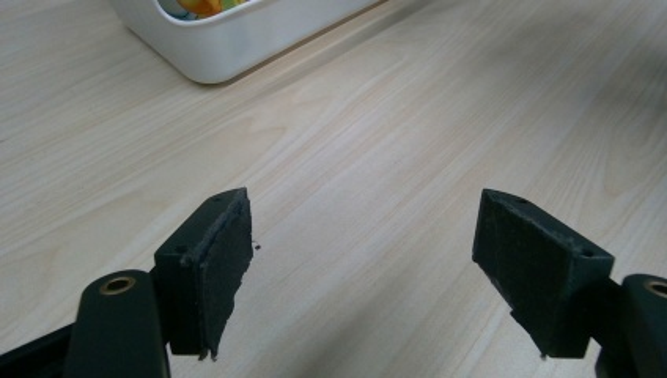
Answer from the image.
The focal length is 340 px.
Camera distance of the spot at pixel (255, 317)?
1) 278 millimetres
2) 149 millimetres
2
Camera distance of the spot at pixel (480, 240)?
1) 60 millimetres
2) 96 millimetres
2
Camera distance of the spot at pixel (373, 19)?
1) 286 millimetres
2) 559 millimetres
1
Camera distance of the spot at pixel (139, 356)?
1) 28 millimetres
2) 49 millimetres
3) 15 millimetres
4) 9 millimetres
2
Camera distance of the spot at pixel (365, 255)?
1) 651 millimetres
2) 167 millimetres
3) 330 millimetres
2
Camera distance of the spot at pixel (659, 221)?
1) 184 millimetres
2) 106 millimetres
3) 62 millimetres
1
